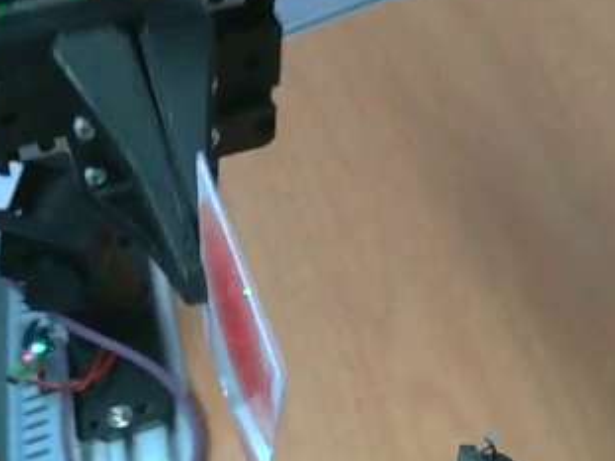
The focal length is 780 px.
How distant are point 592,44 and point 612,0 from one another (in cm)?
5.1

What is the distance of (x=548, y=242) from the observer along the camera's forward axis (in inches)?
21.02

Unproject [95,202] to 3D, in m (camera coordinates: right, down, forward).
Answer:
(-0.066, -0.009, 0.238)

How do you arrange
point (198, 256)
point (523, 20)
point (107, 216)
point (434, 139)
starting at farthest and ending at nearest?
point (523, 20)
point (434, 139)
point (107, 216)
point (198, 256)

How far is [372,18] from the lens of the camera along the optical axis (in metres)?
0.699

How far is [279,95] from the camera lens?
666 millimetres

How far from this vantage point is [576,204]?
54.6 cm

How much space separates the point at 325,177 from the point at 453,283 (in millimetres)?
136

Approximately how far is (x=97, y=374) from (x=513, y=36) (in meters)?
0.421

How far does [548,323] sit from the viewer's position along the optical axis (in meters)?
0.501

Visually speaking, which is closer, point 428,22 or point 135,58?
point 135,58

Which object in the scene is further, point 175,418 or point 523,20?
point 523,20

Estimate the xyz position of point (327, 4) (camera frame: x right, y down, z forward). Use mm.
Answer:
(19, -228, 788)

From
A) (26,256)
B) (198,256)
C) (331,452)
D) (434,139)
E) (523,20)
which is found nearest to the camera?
(198,256)

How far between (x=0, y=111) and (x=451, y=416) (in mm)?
340

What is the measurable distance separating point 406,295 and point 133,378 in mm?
193

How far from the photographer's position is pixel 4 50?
8.20 inches

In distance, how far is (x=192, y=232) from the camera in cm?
19.4

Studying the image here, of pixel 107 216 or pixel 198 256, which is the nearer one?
pixel 198 256

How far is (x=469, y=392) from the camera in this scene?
485 millimetres

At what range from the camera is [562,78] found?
61.2 centimetres

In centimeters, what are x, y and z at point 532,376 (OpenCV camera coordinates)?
(13.3, 8.7, 48.3)

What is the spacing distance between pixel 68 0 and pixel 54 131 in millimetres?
46
